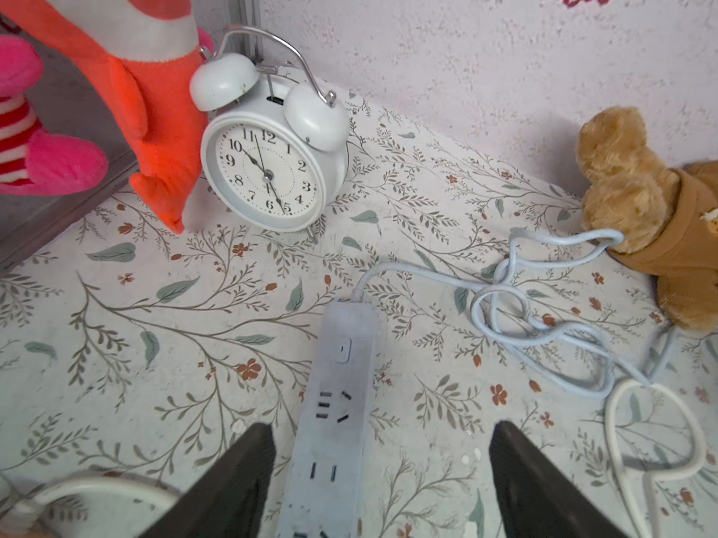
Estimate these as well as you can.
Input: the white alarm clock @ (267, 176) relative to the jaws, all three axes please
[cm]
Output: left by 9.8; up by 3.9; forward by 18.6
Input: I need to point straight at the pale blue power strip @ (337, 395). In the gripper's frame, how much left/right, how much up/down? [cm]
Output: left by 3.6; down by 8.3
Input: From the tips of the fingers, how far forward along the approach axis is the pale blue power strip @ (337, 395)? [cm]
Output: 8.8
